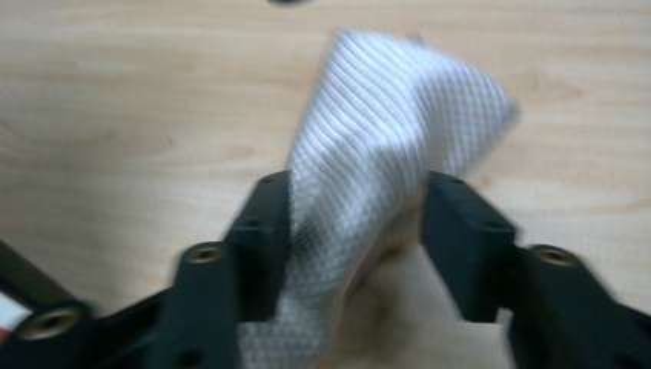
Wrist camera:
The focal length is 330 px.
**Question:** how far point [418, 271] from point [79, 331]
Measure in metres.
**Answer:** 0.112 m

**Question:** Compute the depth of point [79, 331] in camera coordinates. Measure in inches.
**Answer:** 2.1 in

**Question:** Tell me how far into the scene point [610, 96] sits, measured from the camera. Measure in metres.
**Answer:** 0.169 m

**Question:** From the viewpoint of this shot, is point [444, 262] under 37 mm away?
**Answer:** No

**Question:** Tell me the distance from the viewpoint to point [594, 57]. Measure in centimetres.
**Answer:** 18.4 cm

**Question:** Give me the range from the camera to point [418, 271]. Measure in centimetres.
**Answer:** 13.3 cm

